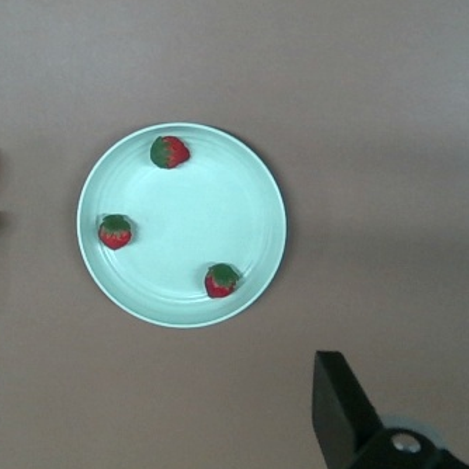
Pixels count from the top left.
For the fingertips to be even with the small red strawberry located at (170, 152), the arm must advance 343 millimeters.
Along the tool axis, the pale mint-green plate located at (209, 211) sits beyond the tool tip by 369 millimeters.
The lateral offset of the pale mint-green plate located at (209, 211) from the gripper fingertips is 31 millimeters right.
